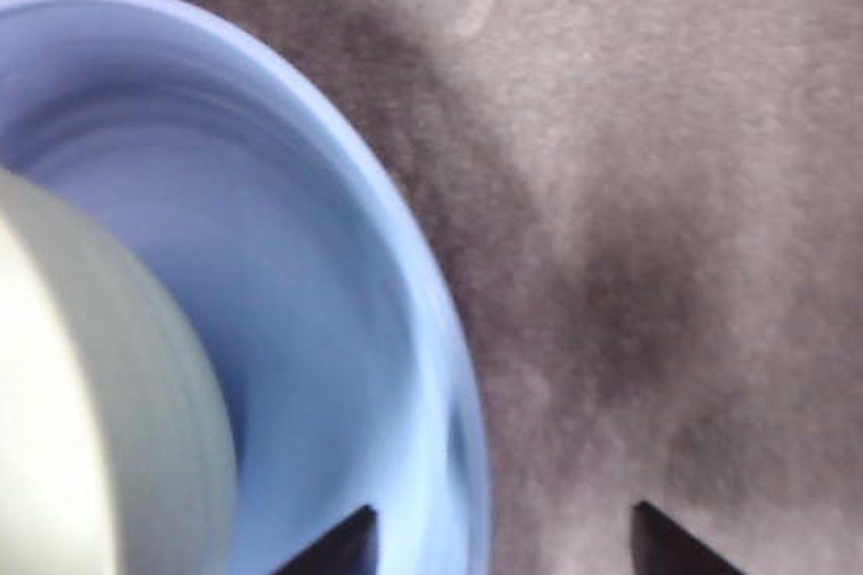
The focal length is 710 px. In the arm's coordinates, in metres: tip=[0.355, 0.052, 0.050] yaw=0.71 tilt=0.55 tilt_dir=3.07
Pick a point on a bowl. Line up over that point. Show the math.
Bowl: at (145, 109)
Where the gripper would land: (551, 503)
Offset right in the image ≈ -0.092 m
Offset up in the image ≈ 0.086 m
Image right, in the arm's axes = (cos(yaw), sin(yaw)) = (cos(0.71), sin(0.71)) = (0.758, 0.652)
Image up, in the arm's axes = (-sin(yaw), cos(yaw)) = (-0.652, 0.758)
Move = offset right * image right + offset up * image up = -0.092 * (0.758, 0.652) + 0.086 * (-0.652, 0.758) = (-0.126, 0.005) m
Goal = tip + move = (0.355, 0.052) + (-0.126, 0.005) = (0.229, 0.057) m
Length of the move = sqrt((-0.126)^2 + 0.005^2) = 0.126 m
Lined up already (within 0.02 m)? 0.126 >= 0.02, so no
